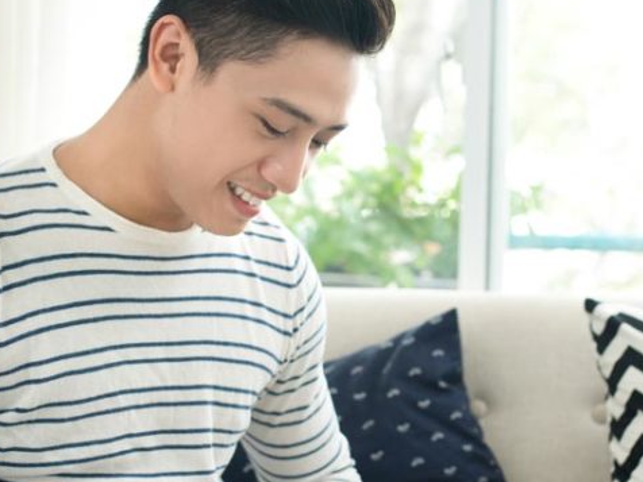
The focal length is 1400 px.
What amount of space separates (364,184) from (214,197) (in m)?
1.35

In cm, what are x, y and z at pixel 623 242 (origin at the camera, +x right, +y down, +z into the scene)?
(54, 0, 246)

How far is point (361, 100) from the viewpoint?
2592 mm

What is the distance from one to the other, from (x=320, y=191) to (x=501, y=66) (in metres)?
0.41

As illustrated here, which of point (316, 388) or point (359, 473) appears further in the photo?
point (359, 473)

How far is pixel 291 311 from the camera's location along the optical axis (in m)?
1.44

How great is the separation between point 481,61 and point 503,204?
0.83 feet

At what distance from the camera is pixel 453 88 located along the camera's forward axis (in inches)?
100

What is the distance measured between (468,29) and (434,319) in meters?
0.73

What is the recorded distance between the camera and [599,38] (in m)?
2.45

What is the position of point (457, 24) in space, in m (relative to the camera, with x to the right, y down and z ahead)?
(0.25, -0.39, 2.55)

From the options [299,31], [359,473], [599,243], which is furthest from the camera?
[599,243]

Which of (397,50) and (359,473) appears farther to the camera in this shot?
(397,50)

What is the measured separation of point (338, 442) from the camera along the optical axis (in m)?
1.53

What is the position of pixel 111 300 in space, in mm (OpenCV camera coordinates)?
(-190, 54, 1275)

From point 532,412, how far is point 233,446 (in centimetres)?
62

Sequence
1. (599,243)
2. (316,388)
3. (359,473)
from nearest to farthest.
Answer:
1. (316,388)
2. (359,473)
3. (599,243)

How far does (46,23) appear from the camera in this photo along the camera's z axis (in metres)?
2.38

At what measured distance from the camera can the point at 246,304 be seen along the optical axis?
1.37m

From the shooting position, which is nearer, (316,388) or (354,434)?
(316,388)

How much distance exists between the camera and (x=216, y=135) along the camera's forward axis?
123 cm

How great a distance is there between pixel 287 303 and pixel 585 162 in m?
1.17

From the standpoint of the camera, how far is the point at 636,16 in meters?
2.44
